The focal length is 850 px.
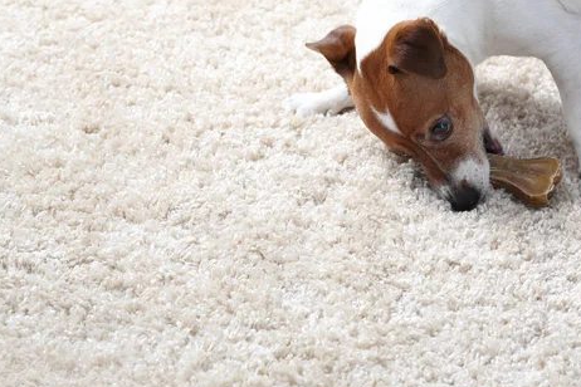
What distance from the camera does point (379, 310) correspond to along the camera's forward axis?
6.30 feet

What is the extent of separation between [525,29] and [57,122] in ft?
4.39

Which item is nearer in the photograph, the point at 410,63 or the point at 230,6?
the point at 410,63

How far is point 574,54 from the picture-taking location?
2.20m

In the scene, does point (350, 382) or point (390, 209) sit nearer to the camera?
point (350, 382)

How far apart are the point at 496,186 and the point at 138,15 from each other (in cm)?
140

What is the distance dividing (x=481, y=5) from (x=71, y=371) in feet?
4.31

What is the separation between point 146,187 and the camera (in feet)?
7.46

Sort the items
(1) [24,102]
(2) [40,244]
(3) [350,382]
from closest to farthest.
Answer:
(3) [350,382] → (2) [40,244] → (1) [24,102]

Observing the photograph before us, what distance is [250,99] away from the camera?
8.43 feet

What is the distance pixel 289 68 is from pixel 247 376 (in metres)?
1.21

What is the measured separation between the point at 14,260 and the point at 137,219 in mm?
322

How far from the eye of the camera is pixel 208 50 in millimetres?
2770

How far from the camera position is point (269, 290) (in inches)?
78.0

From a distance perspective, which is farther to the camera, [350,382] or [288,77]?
[288,77]

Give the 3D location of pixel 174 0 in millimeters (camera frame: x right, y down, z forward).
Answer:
(-413, -685, 2994)

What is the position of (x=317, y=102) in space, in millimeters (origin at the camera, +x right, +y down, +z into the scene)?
(80, -270, 2507)

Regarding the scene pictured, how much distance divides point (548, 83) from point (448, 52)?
64cm

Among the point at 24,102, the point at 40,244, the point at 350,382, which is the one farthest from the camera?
the point at 24,102

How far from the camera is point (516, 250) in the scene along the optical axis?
206 centimetres

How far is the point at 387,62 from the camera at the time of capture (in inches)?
79.4

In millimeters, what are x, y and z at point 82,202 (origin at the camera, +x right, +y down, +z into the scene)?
(-547, 25, 2213)

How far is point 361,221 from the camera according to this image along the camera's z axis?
215 centimetres
